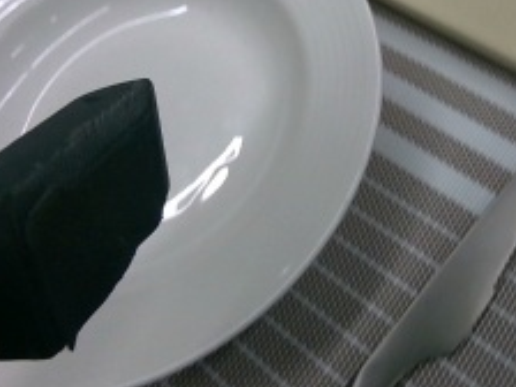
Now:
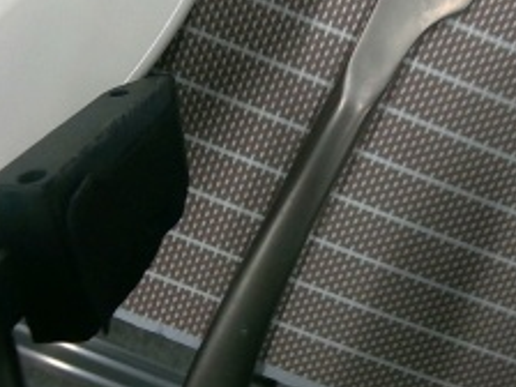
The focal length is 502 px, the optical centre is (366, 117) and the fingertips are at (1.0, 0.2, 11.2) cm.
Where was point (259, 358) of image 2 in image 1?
out of view
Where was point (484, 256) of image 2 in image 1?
out of view
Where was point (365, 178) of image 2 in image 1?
out of view
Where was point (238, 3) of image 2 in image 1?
[300, 307]
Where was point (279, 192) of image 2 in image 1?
out of view
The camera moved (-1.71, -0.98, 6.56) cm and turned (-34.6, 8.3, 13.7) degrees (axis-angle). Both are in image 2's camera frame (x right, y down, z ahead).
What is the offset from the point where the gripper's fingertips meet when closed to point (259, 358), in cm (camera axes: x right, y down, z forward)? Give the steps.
In image 1: out of view, so can't triangulate
Depth by eye: about 14.3 cm
Right of the camera = (x - centre x) * depth / focal length = (259 - 366) * 14.3 / 502 = -3.0 cm
Down from the camera = (y - centre y) * depth / focal length = (358 - 117) * 14.3 / 502 = 6.9 cm
Offset = (right, down, depth) - fingertips = (-3.0, 6.9, 14.3) - (1.0, 0.2, 11.2) = (-4.0, 6.7, 3.1) cm
Between the fingers? no
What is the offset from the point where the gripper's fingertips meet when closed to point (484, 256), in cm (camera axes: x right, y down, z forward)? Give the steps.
In image 1: out of view, so can't triangulate
Depth by eye: about 13.8 cm
Right of the camera = (x - centre x) * depth / focal length = (484 - 366) * 13.8 / 502 = 3.2 cm
Down from the camera = (y - centre y) * depth / focal length = (256 - 117) * 13.8 / 502 = 3.8 cm
Offset = (right, down, depth) - fingertips = (3.2, 3.8, 13.8) - (1.0, 0.2, 11.2) = (2.2, 3.6, 2.6) cm
Between the fingers? no
